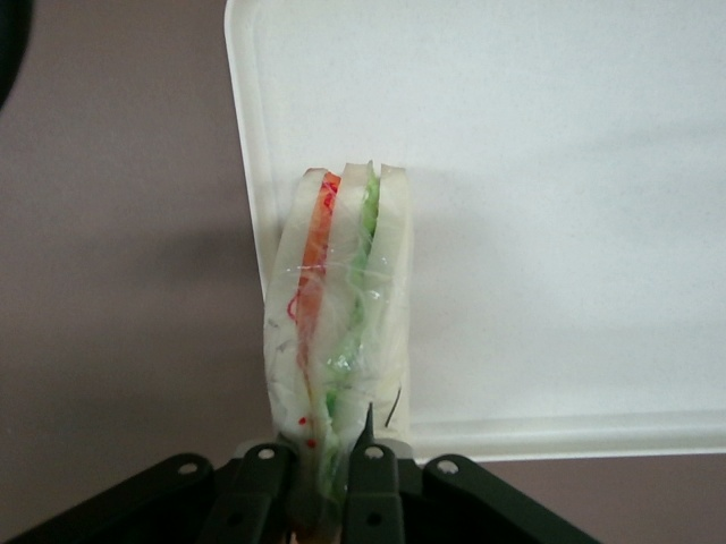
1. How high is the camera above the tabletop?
23.4 cm.
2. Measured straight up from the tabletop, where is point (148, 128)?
0.0 cm.
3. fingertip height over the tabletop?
8.9 cm.
